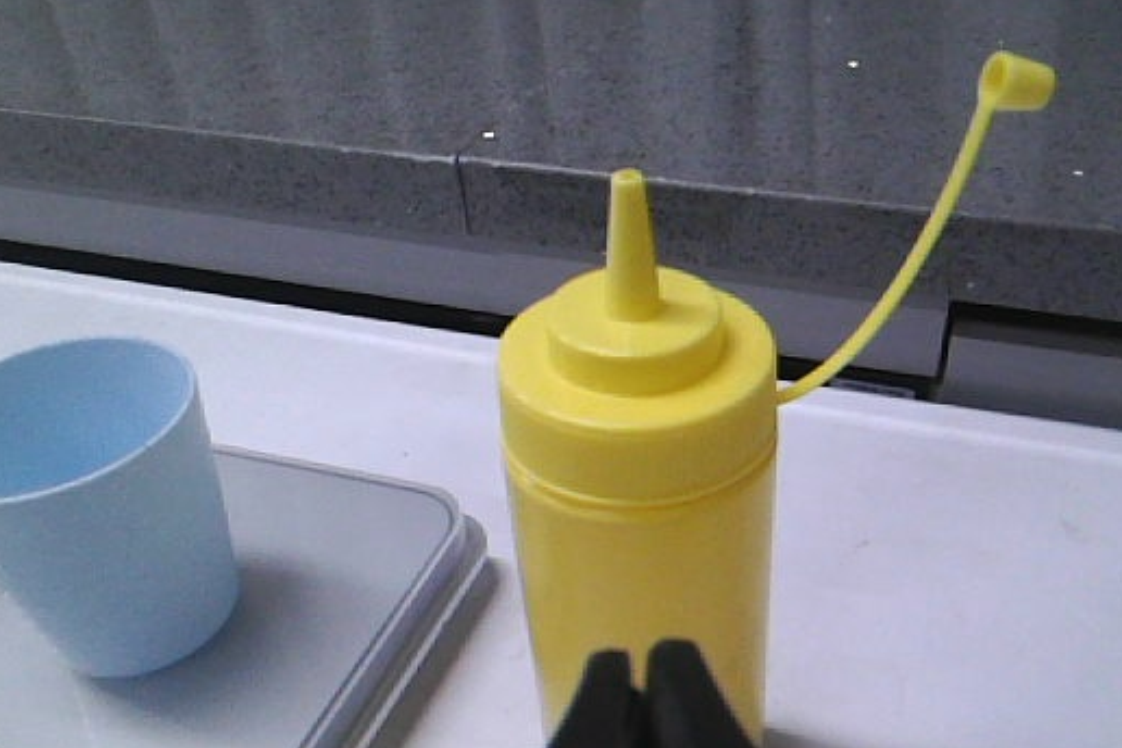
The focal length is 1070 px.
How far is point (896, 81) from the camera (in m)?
0.550
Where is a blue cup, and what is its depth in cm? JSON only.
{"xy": [90, 514], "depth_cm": 27.6}
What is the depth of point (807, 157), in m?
0.478
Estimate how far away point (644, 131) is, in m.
0.510
